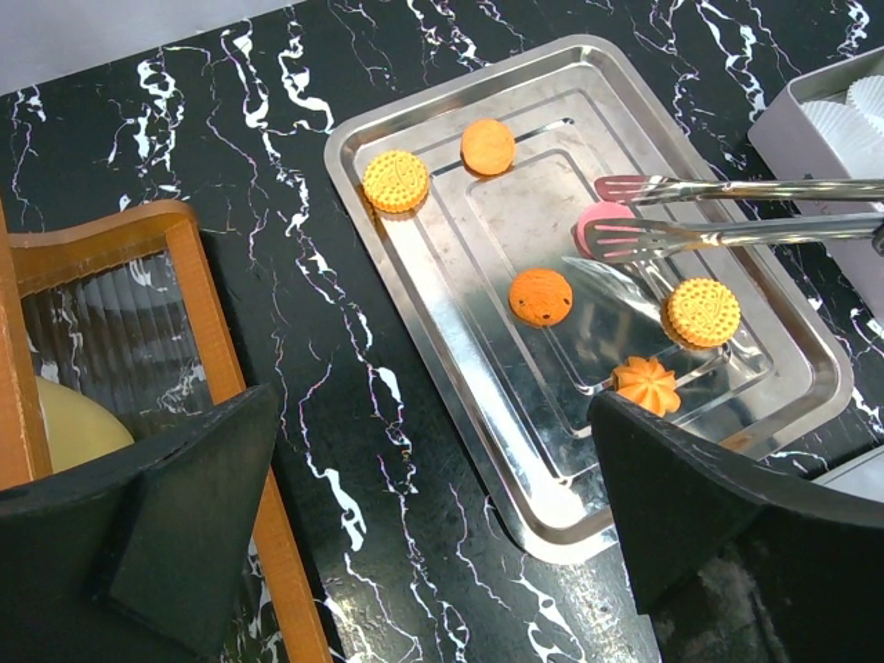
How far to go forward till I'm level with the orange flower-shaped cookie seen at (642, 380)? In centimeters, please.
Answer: 12.3 cm
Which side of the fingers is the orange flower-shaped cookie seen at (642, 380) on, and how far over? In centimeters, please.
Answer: 13.0 cm to the right
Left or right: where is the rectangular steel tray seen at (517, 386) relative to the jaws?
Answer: Right
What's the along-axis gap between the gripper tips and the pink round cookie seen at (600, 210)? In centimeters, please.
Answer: 24.4 cm
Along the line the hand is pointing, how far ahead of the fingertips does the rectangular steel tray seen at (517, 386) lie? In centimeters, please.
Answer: 12.6 cm
